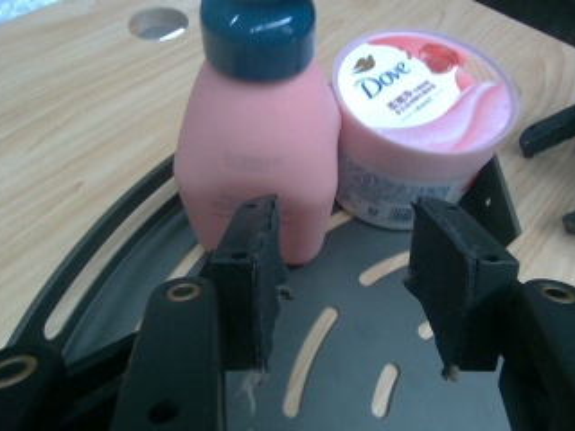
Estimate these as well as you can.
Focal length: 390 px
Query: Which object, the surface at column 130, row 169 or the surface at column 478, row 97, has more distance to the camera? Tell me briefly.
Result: Farther: the surface at column 130, row 169
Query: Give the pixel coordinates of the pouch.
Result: I can't tell, because I don't see any pouch.
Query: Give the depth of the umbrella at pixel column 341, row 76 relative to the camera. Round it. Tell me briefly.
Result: I don't see the umbrella anywhere in the frame.
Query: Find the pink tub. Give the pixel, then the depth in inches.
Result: column 419, row 115, 7in
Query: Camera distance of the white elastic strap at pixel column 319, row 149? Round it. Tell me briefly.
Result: I can't answer that: there isn't a white elastic strap in the photo.
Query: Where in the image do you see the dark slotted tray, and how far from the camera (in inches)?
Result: column 108, row 261, 8in
